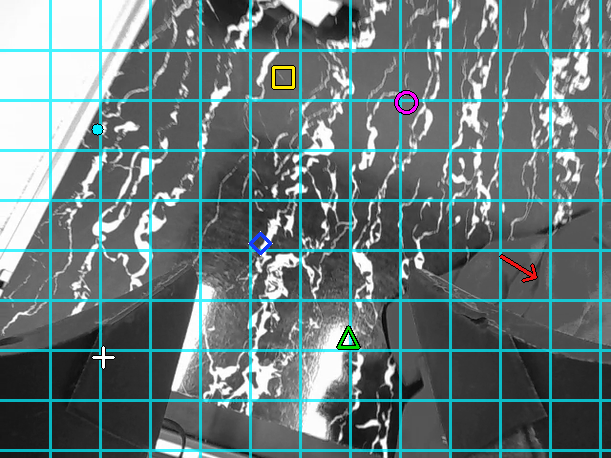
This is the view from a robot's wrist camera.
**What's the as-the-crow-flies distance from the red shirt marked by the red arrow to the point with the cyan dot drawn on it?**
Just about 482 millimetres.

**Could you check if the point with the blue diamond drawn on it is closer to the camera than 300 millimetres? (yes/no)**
No.

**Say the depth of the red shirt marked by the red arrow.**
I'd estimate 386 millimetres.

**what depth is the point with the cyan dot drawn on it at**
384 millimetres from the camera.

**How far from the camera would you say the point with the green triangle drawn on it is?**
It's about 373 millimetres away.

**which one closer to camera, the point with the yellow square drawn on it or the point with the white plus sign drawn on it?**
The point with the white plus sign drawn on it sits closer.

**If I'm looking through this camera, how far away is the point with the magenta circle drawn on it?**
Depth: 436 millimetres.

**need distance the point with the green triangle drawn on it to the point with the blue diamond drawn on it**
129 millimetres or so.

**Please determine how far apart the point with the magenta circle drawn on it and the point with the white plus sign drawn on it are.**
I get 429 millimetres.

